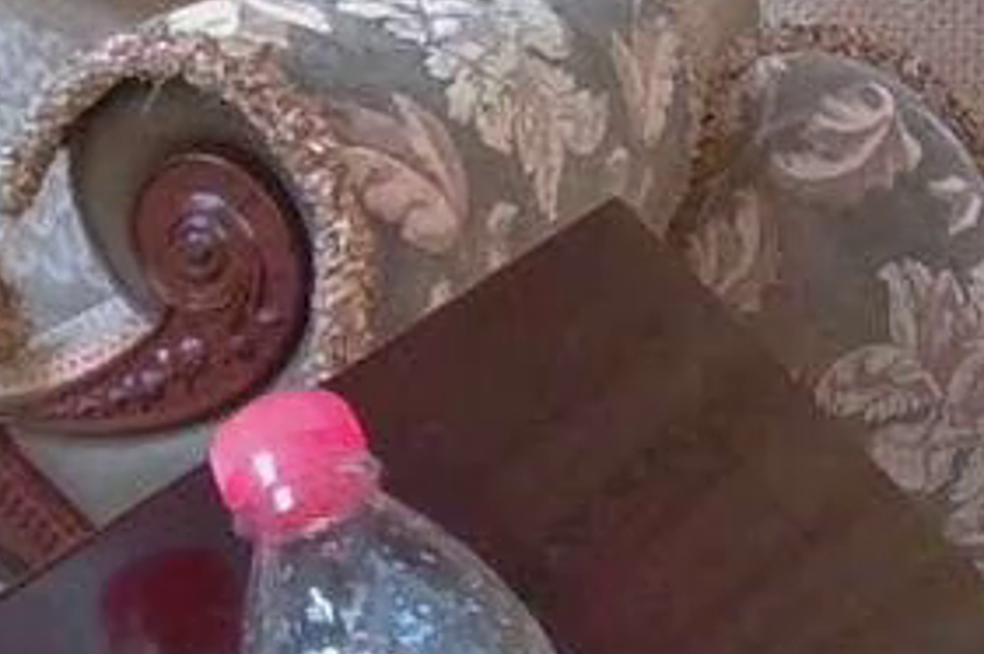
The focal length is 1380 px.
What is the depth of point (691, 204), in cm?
135.6
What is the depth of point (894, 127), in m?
1.296
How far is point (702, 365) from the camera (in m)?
0.477
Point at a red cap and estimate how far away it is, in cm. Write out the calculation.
Pixel: (292, 449)
Opposite edges: (219, 483), (362, 435)
Apparent size = √((362 − 219)² + (483 − 435)²) = 151 px
True size ≈ 3.1 cm
Distance = focal length × true size ÷ apparent size = 1380 × 3.1 ÷ 151 = 28.3 cm
